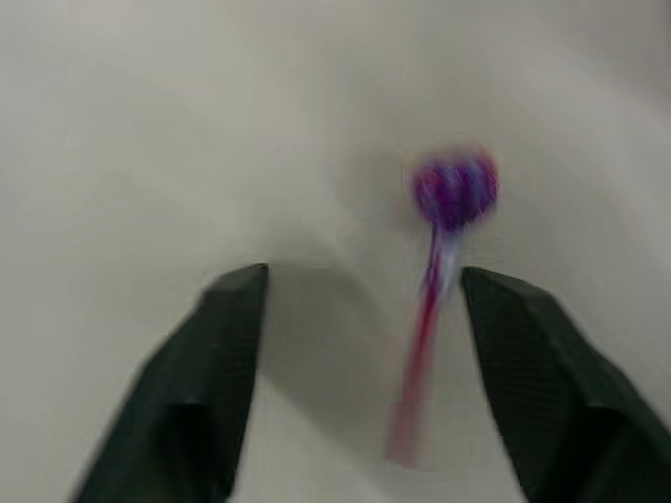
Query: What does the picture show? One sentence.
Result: Two dark gripper fingers are on either side of a thin reddish-pink stick with a purple head, lying on a pale surface.
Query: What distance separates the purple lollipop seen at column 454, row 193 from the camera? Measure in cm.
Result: 10.7 cm
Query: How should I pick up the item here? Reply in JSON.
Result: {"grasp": "close gently around the thin part", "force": "light", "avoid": "squeezing or bending it"}
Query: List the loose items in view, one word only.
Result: Stick
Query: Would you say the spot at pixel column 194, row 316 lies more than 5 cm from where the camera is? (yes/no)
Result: yes
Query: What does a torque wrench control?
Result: How tightly a fastener is turned
